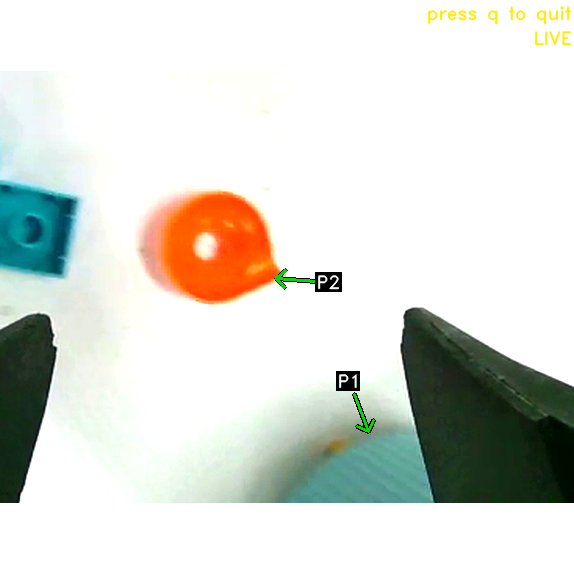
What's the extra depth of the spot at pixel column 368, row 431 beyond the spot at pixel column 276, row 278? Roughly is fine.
5 cm
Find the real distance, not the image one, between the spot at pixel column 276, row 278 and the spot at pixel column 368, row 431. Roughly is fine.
10 cm
